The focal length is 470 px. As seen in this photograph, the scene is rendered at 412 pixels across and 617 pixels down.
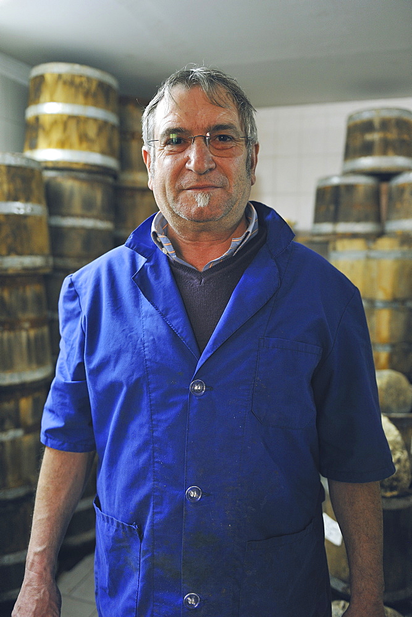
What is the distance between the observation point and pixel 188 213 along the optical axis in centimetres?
117

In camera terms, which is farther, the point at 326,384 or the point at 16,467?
the point at 16,467

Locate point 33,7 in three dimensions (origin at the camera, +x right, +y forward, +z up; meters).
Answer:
(-0.73, 2.00, 1.28)

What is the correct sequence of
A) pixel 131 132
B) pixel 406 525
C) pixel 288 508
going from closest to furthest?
pixel 288 508 < pixel 406 525 < pixel 131 132

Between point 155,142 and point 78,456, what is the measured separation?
0.87 m

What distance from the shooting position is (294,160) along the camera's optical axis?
374cm

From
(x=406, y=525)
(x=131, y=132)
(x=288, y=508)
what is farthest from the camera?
(x=131, y=132)

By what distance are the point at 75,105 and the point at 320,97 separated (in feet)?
5.64

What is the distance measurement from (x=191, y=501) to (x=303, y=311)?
50cm

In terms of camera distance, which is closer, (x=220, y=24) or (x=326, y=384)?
(x=326, y=384)

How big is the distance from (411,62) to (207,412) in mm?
2488

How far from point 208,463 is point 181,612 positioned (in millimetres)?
345

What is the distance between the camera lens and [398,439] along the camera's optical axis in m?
1.89

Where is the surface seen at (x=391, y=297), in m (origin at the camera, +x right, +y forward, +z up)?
(1.13, 2.86, 0.07)

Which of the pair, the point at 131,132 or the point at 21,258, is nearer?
the point at 21,258

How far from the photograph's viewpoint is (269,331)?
3.61ft

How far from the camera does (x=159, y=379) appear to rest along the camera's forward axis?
1.09m

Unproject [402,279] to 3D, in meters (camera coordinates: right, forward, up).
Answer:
(1.20, 2.87, 0.17)

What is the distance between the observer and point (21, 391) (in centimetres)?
226

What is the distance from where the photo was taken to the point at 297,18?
2.07 meters

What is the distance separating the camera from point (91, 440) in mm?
1272

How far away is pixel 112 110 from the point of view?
101 inches

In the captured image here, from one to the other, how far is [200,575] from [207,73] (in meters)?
1.21
